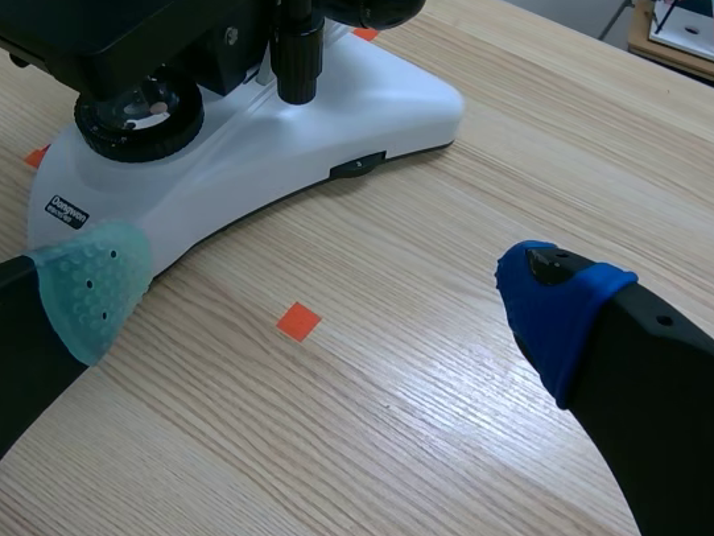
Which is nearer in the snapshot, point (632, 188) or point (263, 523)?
point (263, 523)

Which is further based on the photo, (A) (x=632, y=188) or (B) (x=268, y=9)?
(A) (x=632, y=188)

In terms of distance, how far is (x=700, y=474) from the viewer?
72 mm

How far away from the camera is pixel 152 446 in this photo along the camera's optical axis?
26.9 cm

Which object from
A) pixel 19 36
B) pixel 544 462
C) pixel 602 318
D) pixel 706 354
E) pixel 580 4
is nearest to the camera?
pixel 706 354

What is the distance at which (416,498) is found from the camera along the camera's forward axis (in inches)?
10.57

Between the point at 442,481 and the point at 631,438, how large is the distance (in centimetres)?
20.5

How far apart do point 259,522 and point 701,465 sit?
23.0cm

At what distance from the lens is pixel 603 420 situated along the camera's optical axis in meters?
0.09

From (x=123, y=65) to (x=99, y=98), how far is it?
0.01 meters

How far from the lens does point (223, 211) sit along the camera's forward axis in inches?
12.00

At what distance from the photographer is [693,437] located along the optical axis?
73 mm

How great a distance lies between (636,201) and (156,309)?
345 millimetres

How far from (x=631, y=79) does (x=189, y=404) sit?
17.69 inches

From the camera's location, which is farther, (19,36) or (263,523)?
(263,523)

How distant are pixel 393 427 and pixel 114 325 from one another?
7.90 inches

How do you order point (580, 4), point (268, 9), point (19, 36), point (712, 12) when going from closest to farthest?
point (19, 36) → point (268, 9) → point (712, 12) → point (580, 4)

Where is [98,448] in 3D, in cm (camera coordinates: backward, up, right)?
(-26.7, -9.2, -13.2)

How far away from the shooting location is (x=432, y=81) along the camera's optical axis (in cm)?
35.8

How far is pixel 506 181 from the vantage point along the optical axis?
379mm

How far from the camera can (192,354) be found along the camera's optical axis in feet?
0.97

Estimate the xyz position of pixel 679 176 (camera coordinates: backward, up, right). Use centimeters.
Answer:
(-39.8, 7.2, 25.4)

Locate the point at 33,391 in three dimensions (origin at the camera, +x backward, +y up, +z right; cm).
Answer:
(-9.6, -2.3, -6.0)
